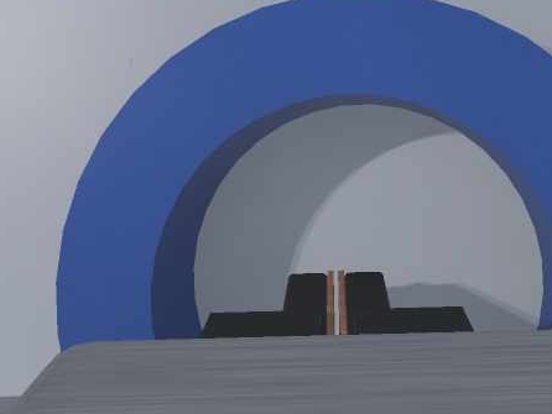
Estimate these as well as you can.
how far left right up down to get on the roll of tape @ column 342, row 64 1 millimetre to the right, then 49 millimetres up
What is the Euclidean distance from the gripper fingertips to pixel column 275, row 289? 21 millimetres
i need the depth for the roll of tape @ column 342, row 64 118 millimetres
